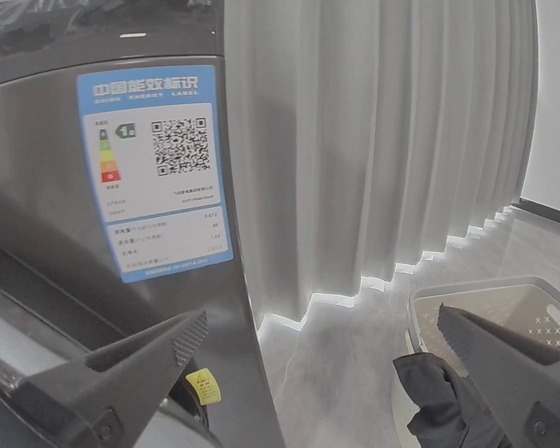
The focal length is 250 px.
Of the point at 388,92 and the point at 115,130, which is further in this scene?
the point at 388,92

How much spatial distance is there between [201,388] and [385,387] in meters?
0.612

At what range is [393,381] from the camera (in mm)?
576

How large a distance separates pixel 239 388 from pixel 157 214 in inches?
6.91

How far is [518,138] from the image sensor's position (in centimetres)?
106.9

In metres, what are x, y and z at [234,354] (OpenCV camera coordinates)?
(-0.038, 0.103, 0.185)

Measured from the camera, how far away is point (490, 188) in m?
1.084

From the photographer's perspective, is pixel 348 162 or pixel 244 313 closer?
pixel 244 313

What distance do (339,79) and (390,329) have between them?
2.667 feet

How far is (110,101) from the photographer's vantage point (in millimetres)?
94

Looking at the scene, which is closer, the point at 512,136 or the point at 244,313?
the point at 244,313

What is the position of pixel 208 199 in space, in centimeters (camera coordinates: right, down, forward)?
(-3.9, -1.3, 13.2)

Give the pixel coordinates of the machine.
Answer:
[54, 205]

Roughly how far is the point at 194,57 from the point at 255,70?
0.515 meters

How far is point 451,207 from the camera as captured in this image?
0.966m

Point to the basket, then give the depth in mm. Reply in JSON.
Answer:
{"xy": [525, 299], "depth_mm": 404}

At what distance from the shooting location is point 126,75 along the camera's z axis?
3.62 inches

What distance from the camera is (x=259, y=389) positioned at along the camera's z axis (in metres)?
0.217

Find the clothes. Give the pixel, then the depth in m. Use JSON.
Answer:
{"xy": [440, 402], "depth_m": 0.255}

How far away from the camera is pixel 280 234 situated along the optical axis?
69.9 cm
